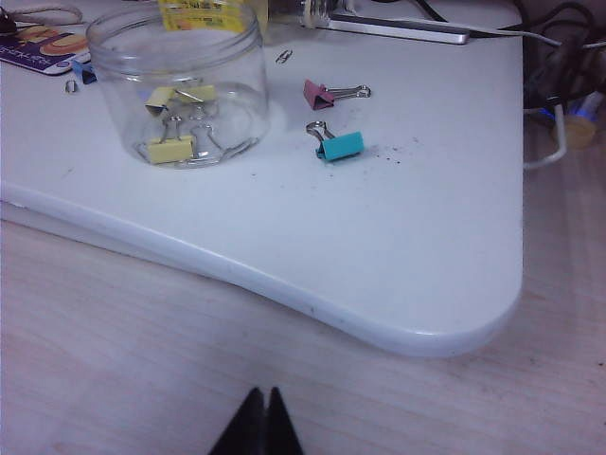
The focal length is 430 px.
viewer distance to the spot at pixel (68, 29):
17.0 in.
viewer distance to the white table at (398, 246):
8.2 in.
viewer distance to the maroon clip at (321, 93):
12.2 in.
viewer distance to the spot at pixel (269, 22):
16.6 in.
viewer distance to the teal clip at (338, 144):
10.1 in.
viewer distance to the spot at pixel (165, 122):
9.7 in.
